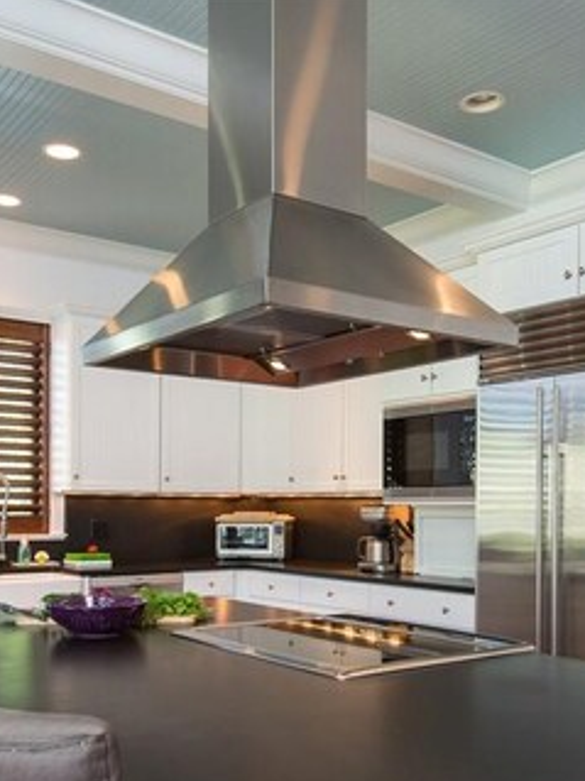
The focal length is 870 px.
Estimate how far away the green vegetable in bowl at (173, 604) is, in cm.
289.0
